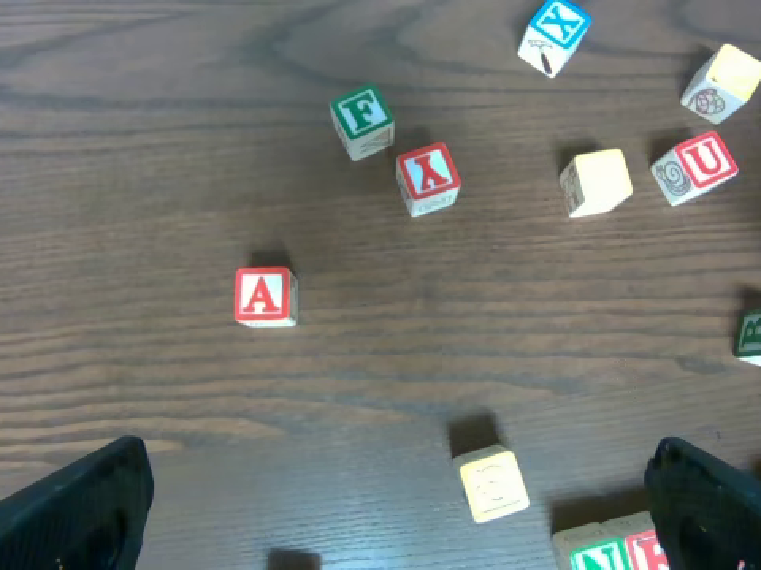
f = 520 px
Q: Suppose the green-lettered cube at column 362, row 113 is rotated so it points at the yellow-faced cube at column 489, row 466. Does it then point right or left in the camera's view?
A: right
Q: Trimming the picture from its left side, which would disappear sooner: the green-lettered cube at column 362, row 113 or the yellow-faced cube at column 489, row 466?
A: the green-lettered cube
